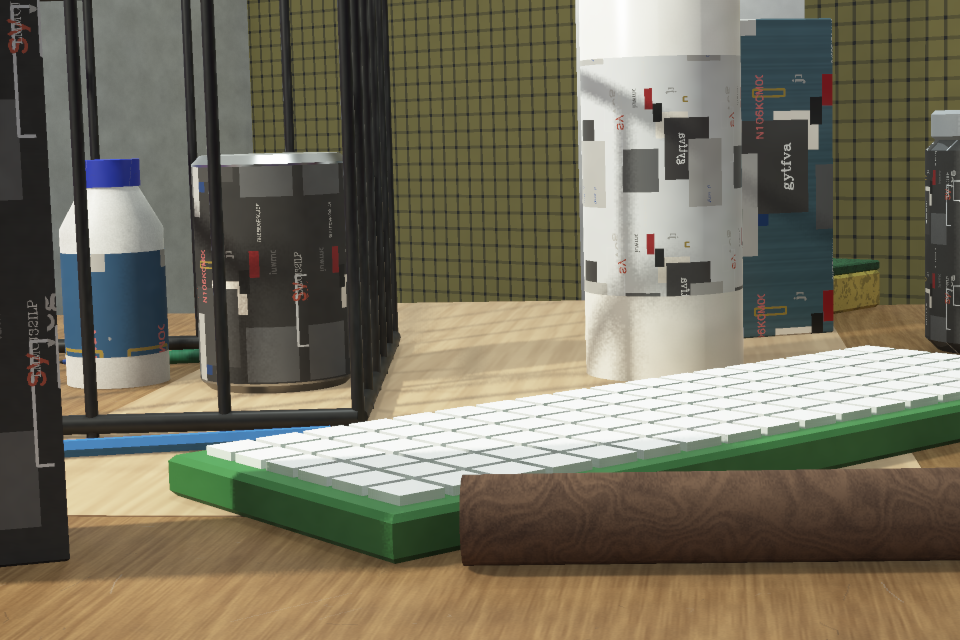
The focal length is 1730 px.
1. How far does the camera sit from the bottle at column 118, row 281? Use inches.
32.5
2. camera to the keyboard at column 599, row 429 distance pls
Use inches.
23.2
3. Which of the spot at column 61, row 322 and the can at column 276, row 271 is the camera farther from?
spot at column 61, row 322
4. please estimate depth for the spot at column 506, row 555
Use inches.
18.4
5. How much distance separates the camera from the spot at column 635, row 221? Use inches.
31.5
